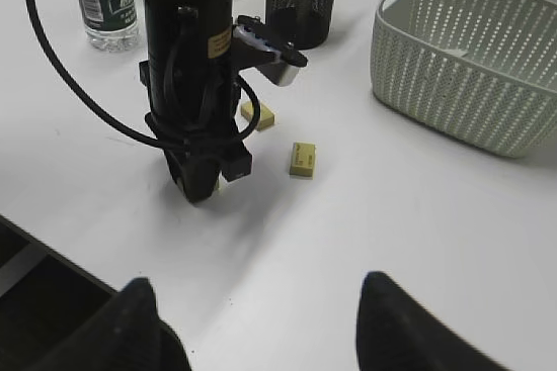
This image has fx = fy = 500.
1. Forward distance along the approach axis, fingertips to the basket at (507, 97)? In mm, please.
318 mm
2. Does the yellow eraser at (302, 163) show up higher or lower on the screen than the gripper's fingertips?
higher
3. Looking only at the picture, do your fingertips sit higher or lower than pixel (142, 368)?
higher
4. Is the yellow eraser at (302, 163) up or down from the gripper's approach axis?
down
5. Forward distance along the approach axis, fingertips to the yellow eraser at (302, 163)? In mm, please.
325 mm
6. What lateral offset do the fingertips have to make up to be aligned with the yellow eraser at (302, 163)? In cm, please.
4.3 cm right
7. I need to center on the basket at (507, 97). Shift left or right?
right
